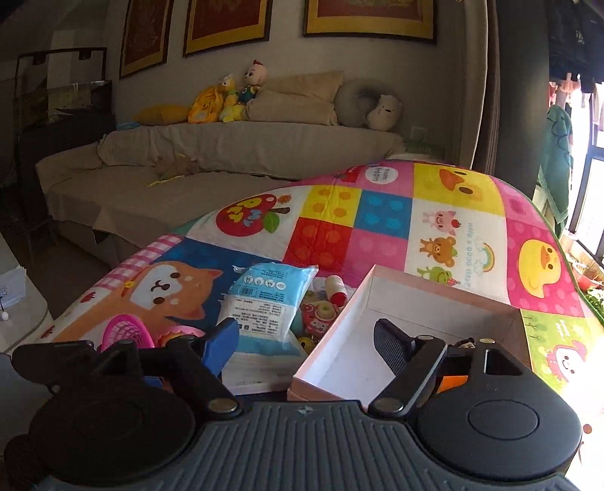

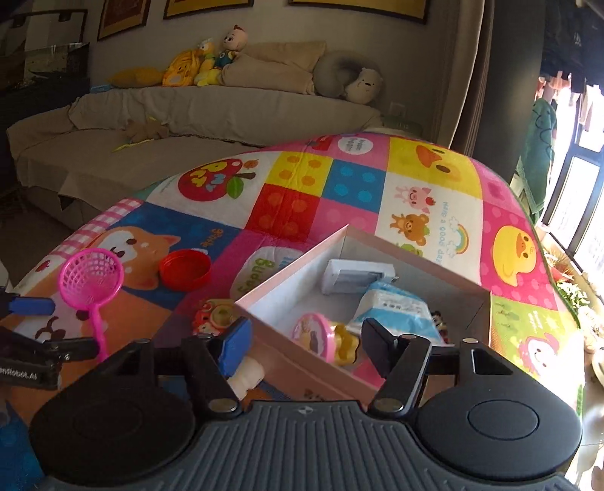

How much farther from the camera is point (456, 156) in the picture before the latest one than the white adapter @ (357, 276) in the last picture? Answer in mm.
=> 506
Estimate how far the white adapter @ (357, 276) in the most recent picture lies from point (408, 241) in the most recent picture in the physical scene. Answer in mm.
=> 178
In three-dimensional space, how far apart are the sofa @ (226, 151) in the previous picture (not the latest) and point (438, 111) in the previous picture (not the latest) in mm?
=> 1092
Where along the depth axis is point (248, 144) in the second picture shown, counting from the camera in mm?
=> 1202
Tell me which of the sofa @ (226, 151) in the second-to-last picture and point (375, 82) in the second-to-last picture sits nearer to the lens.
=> point (375, 82) in the second-to-last picture
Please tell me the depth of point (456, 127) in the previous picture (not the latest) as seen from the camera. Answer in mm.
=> 851
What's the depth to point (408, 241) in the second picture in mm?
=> 438
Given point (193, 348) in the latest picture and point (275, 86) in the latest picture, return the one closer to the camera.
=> point (193, 348) in the latest picture
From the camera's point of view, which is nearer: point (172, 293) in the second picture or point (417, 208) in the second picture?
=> point (172, 293) in the second picture
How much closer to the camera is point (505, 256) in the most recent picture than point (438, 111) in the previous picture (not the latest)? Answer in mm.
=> 686
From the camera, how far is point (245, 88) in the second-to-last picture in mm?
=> 1371
